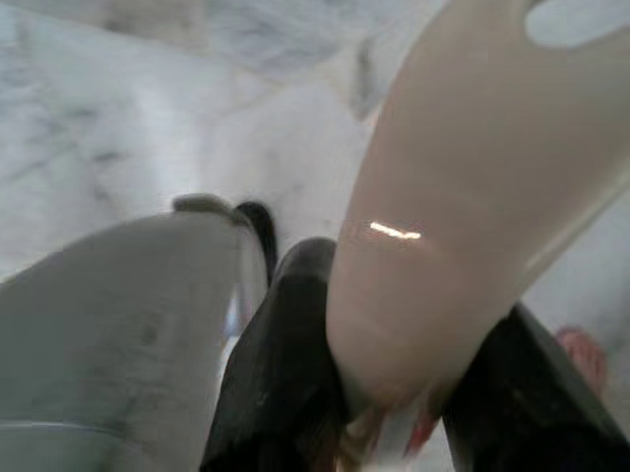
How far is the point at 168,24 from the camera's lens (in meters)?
0.583

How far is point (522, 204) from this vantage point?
0.077 meters

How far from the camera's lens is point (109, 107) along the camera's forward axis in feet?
1.964

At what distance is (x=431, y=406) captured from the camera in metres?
0.063

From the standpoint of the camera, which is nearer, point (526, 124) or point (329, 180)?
point (526, 124)

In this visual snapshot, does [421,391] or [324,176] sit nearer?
[421,391]

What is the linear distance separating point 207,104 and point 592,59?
582mm

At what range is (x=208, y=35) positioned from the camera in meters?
0.589

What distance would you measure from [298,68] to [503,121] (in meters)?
0.580

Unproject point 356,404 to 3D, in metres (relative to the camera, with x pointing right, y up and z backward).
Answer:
(0.006, -0.026, -0.060)

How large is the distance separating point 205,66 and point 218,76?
23mm

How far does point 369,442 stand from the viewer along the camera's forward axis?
63 mm

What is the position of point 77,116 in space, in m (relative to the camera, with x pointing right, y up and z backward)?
(-0.360, 0.172, -0.600)

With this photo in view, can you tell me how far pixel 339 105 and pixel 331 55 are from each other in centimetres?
7.5

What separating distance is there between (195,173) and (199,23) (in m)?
0.219

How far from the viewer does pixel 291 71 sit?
0.605 metres

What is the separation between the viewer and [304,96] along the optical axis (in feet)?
2.009

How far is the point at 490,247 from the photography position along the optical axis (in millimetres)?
75

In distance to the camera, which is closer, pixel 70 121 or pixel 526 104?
pixel 526 104

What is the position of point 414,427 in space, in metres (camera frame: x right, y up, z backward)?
(0.016, -0.032, -0.064)

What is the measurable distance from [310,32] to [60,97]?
1.263 ft
